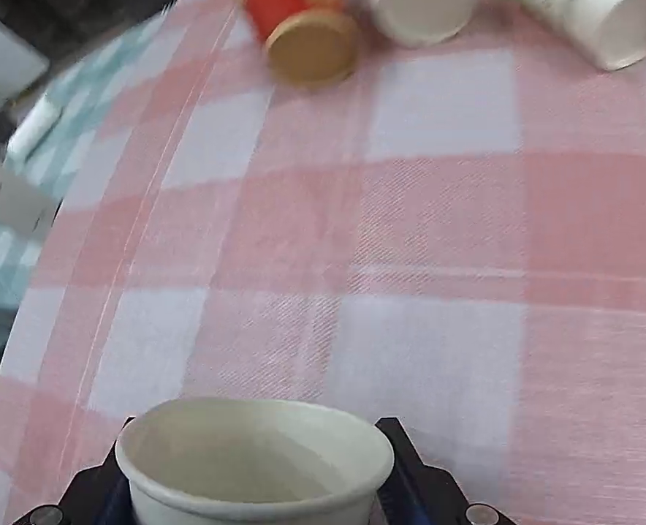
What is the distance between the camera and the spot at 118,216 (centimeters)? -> 30.5 cm
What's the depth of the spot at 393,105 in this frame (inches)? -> 9.3 in
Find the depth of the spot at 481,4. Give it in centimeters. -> 24.6 cm
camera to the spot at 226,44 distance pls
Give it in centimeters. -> 35.7 cm
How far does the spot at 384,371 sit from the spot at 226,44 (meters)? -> 0.317 m
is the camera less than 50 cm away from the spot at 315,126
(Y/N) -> Y
